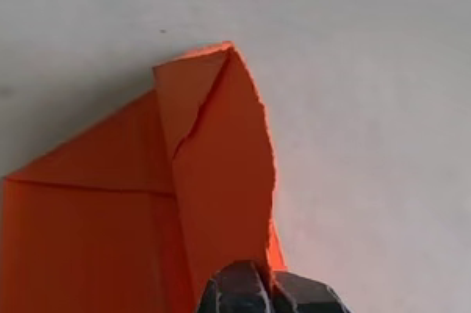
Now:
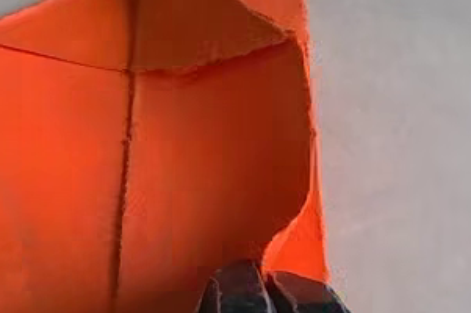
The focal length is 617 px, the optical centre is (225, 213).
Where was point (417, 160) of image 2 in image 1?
[342, 277]
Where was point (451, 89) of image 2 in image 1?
[369, 228]
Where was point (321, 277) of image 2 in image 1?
out of view
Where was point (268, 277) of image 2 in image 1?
on the gripper
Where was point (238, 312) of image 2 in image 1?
on the gripper
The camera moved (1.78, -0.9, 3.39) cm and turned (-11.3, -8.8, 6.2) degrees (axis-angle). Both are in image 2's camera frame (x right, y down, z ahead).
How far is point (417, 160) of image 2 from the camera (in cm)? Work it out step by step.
In image 1: (342, 277)
Lens distortion: small
Corrected for the turn = (342, 277) rotated by (11.3, 8.8, -6.2) degrees = (444, 136)
Parallax in x = 444 - 417 = 27 px
Pixels from centre = 444 - 225 = 219 px
Depth = (focal length * move right - pixels from centre * move ahead) / parallax = (617 * 1.78 - 219 * 3.39) / 27 = (1098.26 - 742.41) / 27 = 355.85 / 27 = 13.2 cm
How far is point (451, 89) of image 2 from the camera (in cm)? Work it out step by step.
In image 1: (369, 228)
Lens distortion: small
Corrected for the turn = (369, 228) rotated by (11.3, 8.8, -6.2) degrees = (471, 81)
Parallax in x = 471 - 451 = 20 px
Pixels from centre = 471 - 225 = 246 px
Depth = (focal length * move right - pixels from centre * move ahead) / parallax = (617 * 1.78 - 246 * 3.39) / 20 = (1098.26 - 833.94) / 20 = 264.32 / 20 = 13.2 cm
